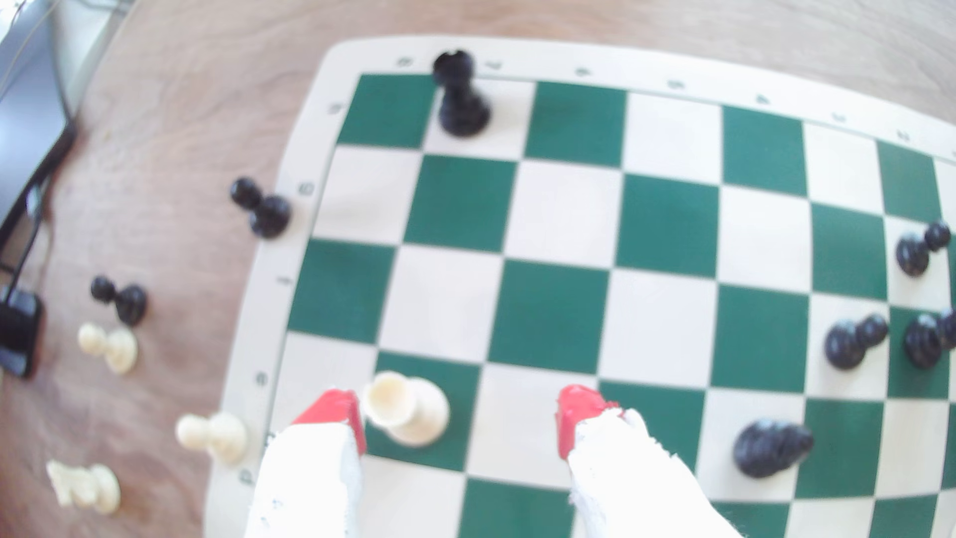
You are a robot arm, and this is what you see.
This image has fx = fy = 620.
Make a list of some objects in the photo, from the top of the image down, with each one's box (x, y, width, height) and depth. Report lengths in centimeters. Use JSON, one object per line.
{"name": "green and white chessboard", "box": [206, 36, 750, 502], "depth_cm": 20.5}
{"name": "black chess pawn", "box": [433, 50, 58, 87], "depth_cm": 21.8}
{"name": "black chess pawn", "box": [230, 177, 61, 62], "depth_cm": 21.8}
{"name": "black chess pawn", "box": [896, 220, 55, 57], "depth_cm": 18.7}
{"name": "black chess pawn", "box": [91, 275, 56, 52], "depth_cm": 21.4}
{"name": "black chess pawn", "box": [903, 308, 53, 61], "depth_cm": 17.1}
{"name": "black chess pawn", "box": [825, 314, 63, 56], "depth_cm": 17.6}
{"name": "white chess pawn", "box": [78, 323, 60, 52], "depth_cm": 20.7}
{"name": "white chess pawn", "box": [362, 371, 88, 76], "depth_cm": 16.7}
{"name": "white chess pawn", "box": [176, 412, 71, 53], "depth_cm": 18.3}
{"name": "black chess pawn", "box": [733, 419, 81, 59], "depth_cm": 15.9}
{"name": "white chess pawn", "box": [46, 460, 74, 54], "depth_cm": 17.7}

